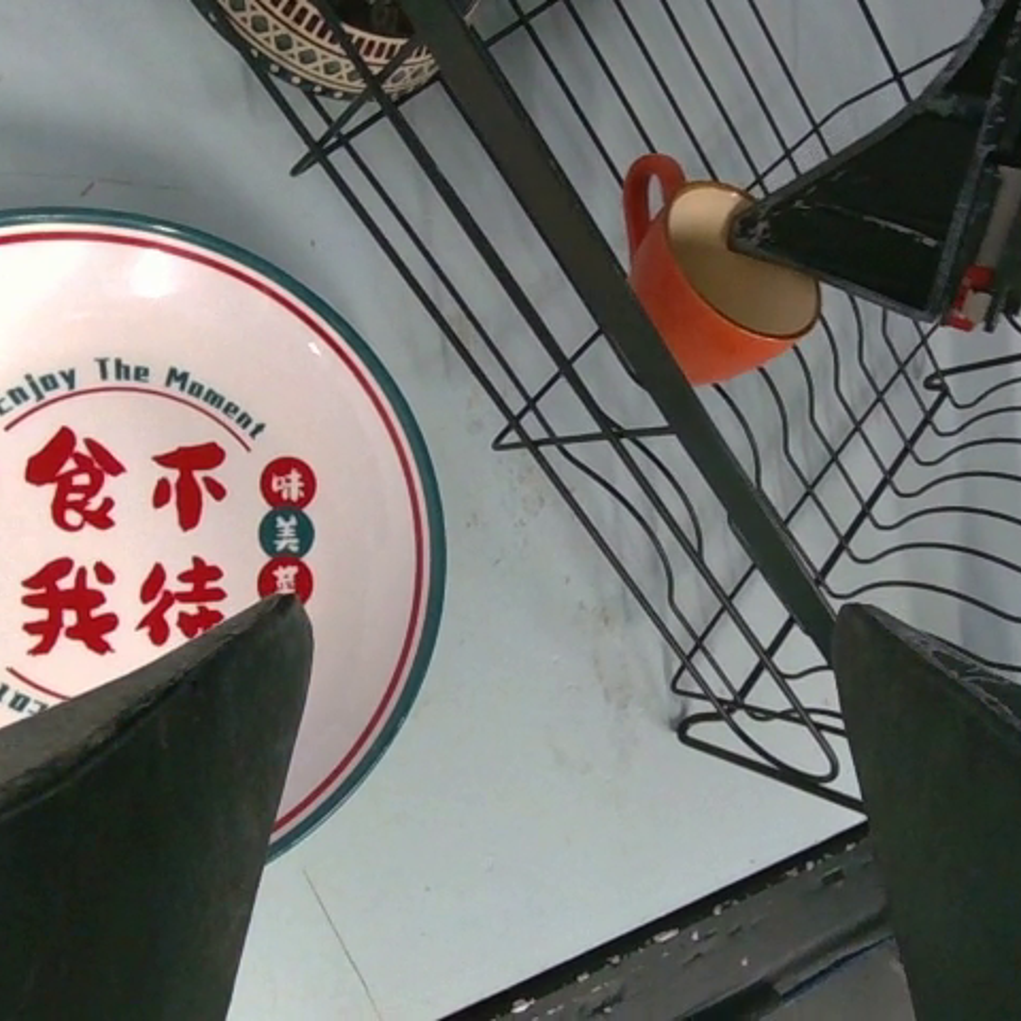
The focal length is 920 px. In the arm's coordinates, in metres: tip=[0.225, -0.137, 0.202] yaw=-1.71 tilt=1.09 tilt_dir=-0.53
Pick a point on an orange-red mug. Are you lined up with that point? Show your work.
Orange-red mug: at (732, 307)
Spot straight below the gripper: (228, 602)
Gap right in the image ≈ 0.129 m
Gap up in the image ≈ 0.097 m
Image right, in the arm's axes = (cos(yaw), sin(yaw)) = (cos(-1.71), sin(-1.71)) = (-0.139, -0.990)
Image up, in the arm's axes = (-sin(yaw), cos(yaw)) = (0.990, -0.139)
Move = gap right · image right + gap up · image up = 0.129 · (-0.139, -0.990) + 0.097 · (0.990, -0.139) = (0.078, -0.141) m
New position = tip + move = (0.225, -0.137) + (0.078, -0.141) = (0.303, -0.278) m
Length of the move = √(0.078² + (-0.141)²) = 0.161 m
Lined up (within 0.02 m)? 0.161 ≥ 0.02, so no
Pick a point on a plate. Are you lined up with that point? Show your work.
Plate: at (49, 437)
Spot straight below the gripper: (228, 602)
Gap right in the image ≈ -0.057 m
Gap up in the image ≈ 0.049 m
Image right, in the arm's axes = (cos(yaw), sin(yaw)) = (cos(-1.71), sin(-1.71)) = (-0.139, -0.990)
Image up, in the arm's axes = (-sin(yaw), cos(yaw)) = (0.990, -0.139)
Move = gap right · image right + gap up · image up = -0.057 · (-0.139, -0.990) + 0.049 · (0.990, -0.139) = (0.056, 0.050) m
New position = tip + move = (0.225, -0.137) + (0.056, 0.050) = (0.281, -0.087) m
Length of the move = √(0.056² + 0.050²) = 0.075 m
Lined up (within 0.02 m)? 0.075 ≥ 0.02, so no
